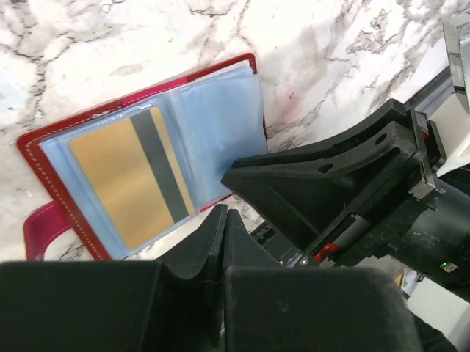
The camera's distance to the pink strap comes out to 162 mm.
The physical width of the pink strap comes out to 19 mm.
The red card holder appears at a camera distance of 167 mm.
